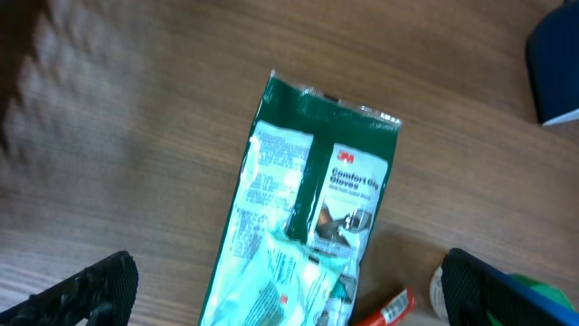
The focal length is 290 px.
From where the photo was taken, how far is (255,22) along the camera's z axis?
274 mm

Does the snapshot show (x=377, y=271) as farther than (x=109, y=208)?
Yes

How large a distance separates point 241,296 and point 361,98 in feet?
0.685

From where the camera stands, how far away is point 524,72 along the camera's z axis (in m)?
0.330

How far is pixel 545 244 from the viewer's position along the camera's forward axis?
31.9 centimetres

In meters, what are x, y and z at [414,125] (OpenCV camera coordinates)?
(0.126, -0.039, 0.298)

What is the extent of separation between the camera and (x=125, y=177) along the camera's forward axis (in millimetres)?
242

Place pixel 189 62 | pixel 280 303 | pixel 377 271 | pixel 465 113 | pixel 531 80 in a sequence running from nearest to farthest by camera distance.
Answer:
pixel 280 303 → pixel 189 62 → pixel 377 271 → pixel 465 113 → pixel 531 80

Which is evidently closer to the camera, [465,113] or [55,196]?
[55,196]

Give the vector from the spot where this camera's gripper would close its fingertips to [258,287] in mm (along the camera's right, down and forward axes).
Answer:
(-24, 62, 131)

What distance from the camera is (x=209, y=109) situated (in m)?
0.259

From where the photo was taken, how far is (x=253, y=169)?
0.816 ft

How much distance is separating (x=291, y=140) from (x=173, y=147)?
10.2cm

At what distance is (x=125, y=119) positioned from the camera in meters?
0.245

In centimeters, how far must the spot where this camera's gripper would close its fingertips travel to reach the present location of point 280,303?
14.1

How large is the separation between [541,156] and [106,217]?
44.3 cm

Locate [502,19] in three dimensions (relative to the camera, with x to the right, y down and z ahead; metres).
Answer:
(0.241, -0.164, 0.331)

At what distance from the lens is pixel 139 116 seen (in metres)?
0.247

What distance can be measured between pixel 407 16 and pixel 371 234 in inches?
8.99

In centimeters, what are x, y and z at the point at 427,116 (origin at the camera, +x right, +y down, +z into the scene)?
(14.1, -4.9, 30.2)

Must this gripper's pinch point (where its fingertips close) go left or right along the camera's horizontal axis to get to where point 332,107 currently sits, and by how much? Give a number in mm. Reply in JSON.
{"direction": "right", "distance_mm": 39}

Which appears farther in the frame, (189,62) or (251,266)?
(189,62)

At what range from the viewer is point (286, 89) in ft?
0.859

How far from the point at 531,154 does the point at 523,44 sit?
0.126 metres

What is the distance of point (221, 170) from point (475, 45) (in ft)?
0.998

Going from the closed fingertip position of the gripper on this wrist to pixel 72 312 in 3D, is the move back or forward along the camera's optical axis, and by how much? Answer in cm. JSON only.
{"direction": "back", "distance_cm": 2.9}

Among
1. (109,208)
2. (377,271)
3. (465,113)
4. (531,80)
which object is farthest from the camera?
(531,80)
